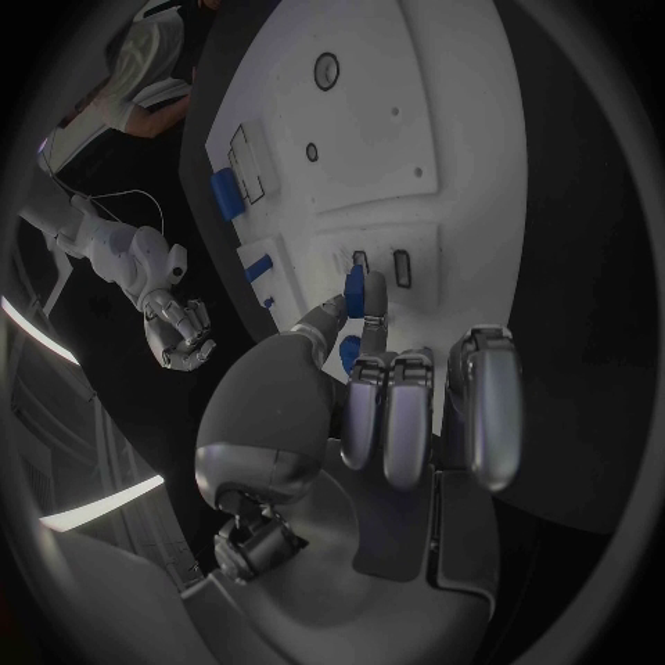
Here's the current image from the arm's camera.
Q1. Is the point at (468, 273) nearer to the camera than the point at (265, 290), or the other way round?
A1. the point at (468, 273)

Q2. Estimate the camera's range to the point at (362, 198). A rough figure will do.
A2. 0.12 meters

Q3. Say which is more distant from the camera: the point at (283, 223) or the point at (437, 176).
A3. the point at (283, 223)

